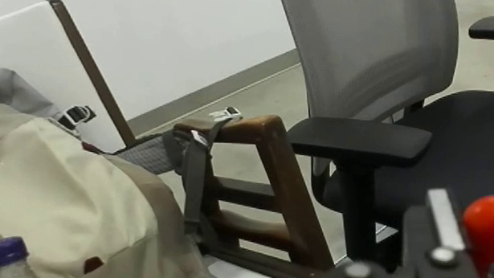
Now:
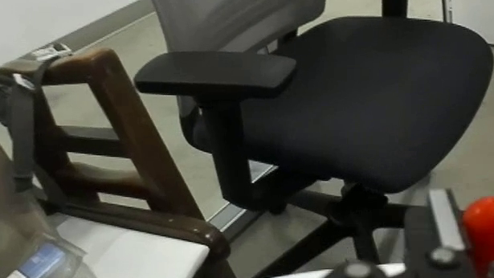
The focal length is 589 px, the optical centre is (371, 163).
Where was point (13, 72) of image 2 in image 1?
[191, 129]
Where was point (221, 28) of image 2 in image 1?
[360, 97]
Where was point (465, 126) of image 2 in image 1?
out of view
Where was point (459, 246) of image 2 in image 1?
on the gripper
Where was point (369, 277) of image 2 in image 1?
on the gripper
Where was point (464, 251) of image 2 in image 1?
on the gripper
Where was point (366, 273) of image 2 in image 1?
on the gripper
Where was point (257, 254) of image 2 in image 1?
out of view
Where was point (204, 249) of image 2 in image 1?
out of view
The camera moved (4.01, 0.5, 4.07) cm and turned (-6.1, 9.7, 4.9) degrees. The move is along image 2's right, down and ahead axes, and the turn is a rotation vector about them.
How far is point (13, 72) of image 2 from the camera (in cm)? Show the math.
Same point in image 1: (191, 129)
Lens distortion: small
Without the rotation = (191, 129) rotated by (6.1, -9.7, -4.9) degrees = (67, 82)
Disparity in x = 67 - 13 = 54 px
Pixels from centre = 67 - 371 = -304 px
Depth = (focal length * move right - pixels from centre * move ahead) / disparity = (589 * 4.01 - (-304) * 4.07) / 54 = (2361.89 - (-1237.28)) / 54 = 3599.17 / 54 = 66.7 cm
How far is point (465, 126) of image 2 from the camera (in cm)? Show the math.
Same point in image 1: out of view, so can't triangulate
Depth ≈ 103.4 cm
